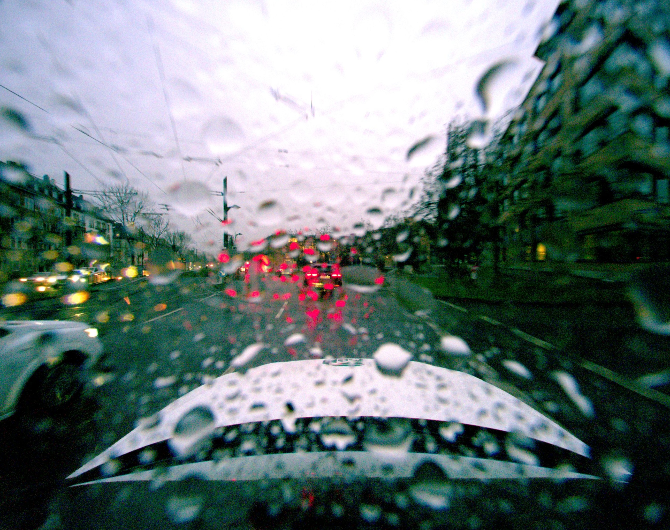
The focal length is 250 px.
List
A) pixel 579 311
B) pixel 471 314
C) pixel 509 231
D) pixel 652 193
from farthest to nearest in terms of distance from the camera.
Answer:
pixel 509 231, pixel 652 193, pixel 579 311, pixel 471 314

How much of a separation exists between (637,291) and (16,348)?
710 inches

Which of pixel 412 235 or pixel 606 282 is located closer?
pixel 606 282

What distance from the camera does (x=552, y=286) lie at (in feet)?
40.2

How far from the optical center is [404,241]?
3402cm

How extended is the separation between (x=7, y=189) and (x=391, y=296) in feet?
204

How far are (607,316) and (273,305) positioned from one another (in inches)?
378

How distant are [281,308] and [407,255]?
85.8 ft

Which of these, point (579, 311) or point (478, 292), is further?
point (478, 292)

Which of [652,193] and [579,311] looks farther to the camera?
[652,193]

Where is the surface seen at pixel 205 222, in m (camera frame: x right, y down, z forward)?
(-9.69, -2.92, 18.12)

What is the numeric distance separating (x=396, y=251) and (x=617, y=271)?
2226 cm

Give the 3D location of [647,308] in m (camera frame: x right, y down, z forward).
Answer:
(9.33, 1.35, 7.59)

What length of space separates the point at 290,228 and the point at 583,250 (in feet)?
133

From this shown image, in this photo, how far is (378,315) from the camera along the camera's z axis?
6954 millimetres

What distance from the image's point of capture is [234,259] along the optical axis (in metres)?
19.1

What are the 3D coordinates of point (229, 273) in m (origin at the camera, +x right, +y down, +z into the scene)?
(-8.29, 0.77, 18.93)

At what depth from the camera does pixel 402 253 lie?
39839mm

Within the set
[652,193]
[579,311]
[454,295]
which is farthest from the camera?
[652,193]

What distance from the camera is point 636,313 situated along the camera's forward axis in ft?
22.2

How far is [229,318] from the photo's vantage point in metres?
18.7

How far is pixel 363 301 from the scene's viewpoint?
33.3 ft

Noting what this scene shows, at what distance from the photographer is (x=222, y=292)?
18.7 m
